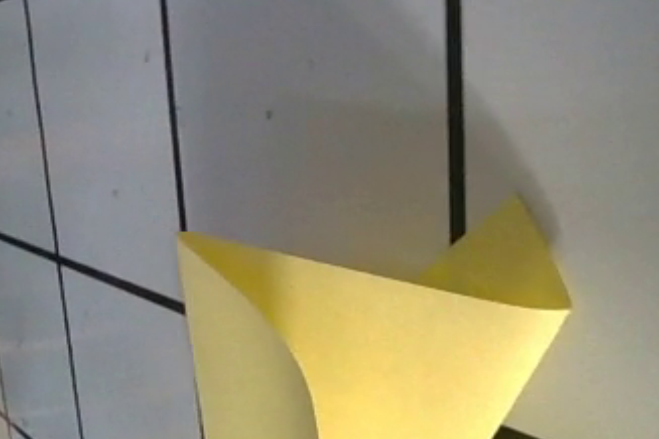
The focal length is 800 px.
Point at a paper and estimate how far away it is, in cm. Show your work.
Pixel: (339, 377)
Edges: (198, 386), (545, 350)
Span in the image = sqrt((545 - 198)^2 + (386 - 350)^2) = 349 px
Actual span: about 6.1 cm
Depth = focal length * actual span / span in the image = 800 * 6.1 / 349 = 14.0 cm
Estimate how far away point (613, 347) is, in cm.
12.4
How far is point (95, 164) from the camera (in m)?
0.26
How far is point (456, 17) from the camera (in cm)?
13.6
